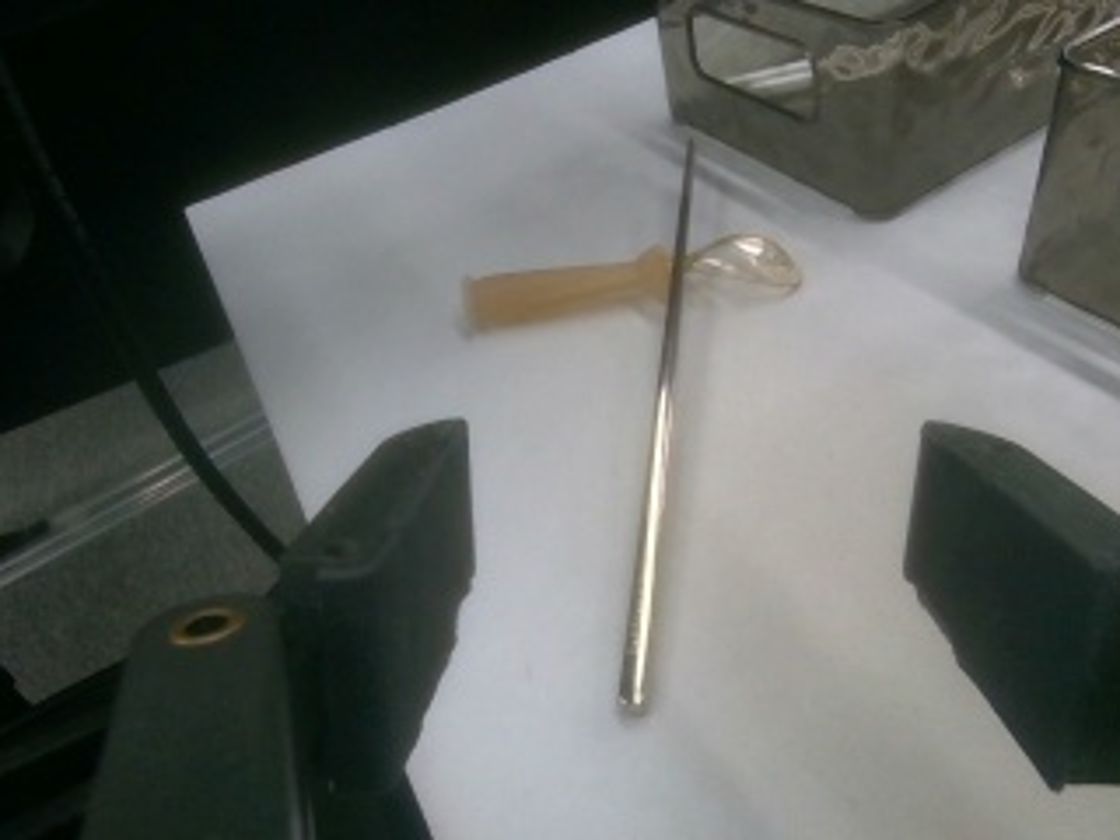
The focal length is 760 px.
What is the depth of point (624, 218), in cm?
33.6
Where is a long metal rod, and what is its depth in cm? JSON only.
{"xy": [642, 607], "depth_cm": 20.2}
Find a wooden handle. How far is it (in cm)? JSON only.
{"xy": [523, 295], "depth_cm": 29.3}
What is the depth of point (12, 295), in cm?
115.3
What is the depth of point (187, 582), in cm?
111.5
